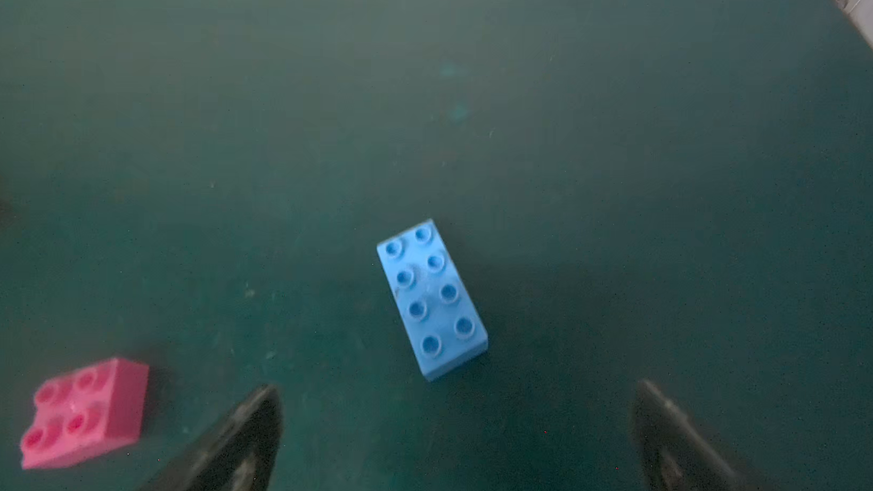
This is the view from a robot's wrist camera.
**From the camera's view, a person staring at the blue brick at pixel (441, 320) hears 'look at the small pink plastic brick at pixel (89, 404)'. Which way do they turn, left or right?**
left

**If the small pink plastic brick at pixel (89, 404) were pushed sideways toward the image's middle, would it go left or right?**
right

